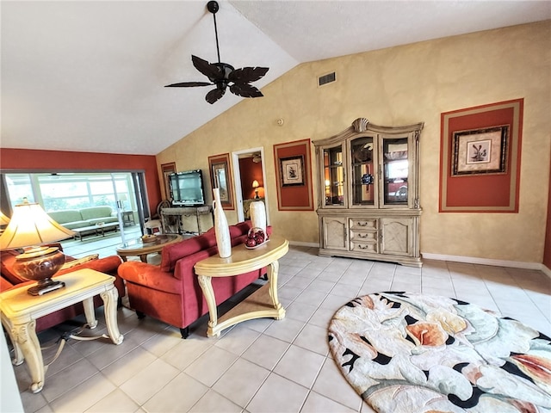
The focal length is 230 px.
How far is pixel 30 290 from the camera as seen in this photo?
68.4 inches

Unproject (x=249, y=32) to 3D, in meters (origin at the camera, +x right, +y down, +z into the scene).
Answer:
(-0.35, -2.33, 3.01)

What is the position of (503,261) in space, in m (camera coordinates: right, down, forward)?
(3.05, 0.73, 3.02)

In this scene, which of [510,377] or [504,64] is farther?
[504,64]

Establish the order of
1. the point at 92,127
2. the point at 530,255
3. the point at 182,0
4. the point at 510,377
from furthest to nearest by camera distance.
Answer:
the point at 92,127 > the point at 530,255 > the point at 182,0 > the point at 510,377

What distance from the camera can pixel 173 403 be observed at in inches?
57.2

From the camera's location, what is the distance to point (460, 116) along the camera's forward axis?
3.03 metres

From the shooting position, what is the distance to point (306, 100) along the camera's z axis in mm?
4105

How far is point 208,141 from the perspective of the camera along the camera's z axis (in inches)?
215

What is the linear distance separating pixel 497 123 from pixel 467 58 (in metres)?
0.92

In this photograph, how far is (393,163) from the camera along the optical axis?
3285 mm

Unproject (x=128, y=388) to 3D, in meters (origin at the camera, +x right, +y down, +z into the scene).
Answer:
(-1.04, 1.28, 1.59)

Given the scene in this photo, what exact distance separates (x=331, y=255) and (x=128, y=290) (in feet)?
9.48

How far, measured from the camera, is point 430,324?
199 centimetres

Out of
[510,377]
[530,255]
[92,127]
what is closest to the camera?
[510,377]

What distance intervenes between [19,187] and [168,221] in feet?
14.2

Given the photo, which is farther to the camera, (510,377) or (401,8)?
(401,8)

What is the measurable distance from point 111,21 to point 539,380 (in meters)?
4.68

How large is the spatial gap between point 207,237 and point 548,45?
4363 mm

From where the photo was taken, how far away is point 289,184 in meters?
4.55

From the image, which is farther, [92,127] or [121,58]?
[92,127]

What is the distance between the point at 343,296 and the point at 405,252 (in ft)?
4.43

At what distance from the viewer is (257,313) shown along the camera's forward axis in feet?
7.30
